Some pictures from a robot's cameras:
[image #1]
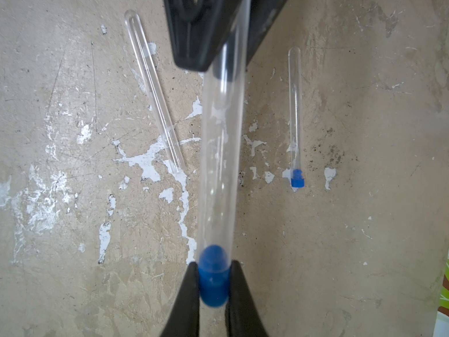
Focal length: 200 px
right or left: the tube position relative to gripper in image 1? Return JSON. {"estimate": "left"}
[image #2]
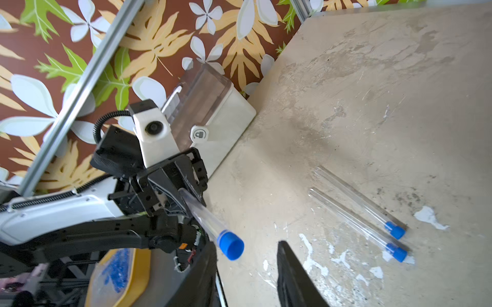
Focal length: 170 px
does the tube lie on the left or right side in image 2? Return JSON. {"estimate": "right"}
